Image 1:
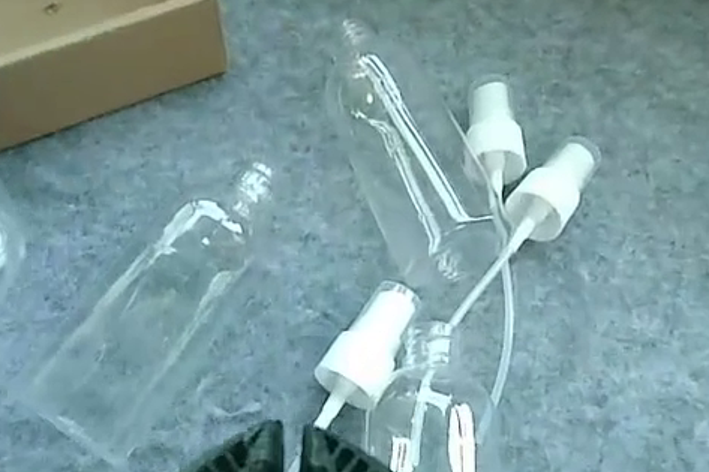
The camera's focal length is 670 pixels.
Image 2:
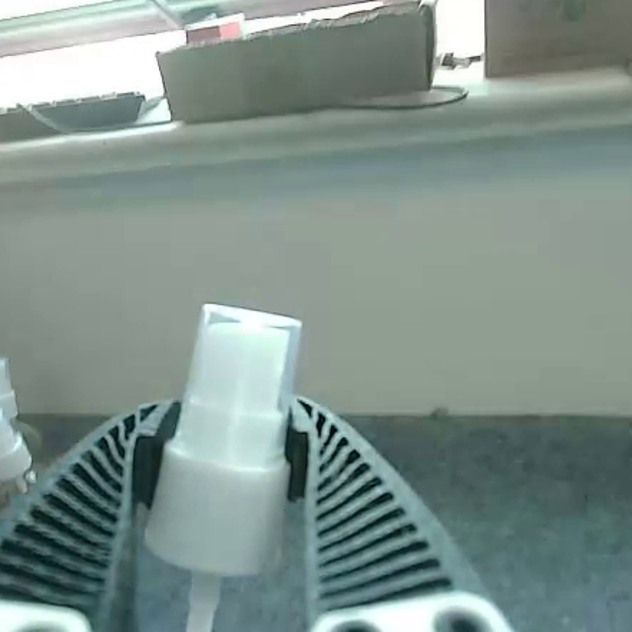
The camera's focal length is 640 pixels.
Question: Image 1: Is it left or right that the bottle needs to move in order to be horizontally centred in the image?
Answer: Right.

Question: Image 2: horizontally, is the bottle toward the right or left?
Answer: Left.

